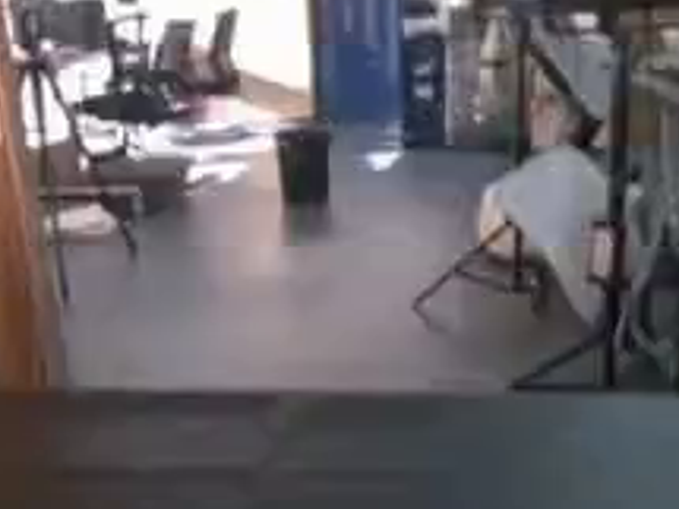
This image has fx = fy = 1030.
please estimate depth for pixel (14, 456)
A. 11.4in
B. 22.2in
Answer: B
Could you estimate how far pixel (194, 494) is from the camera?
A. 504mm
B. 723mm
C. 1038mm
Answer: A
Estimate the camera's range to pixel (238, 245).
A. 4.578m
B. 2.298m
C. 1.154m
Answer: A
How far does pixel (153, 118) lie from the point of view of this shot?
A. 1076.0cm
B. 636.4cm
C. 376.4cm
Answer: B
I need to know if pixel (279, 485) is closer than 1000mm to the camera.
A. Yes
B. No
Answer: A
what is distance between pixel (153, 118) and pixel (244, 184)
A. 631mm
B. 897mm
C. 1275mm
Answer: B
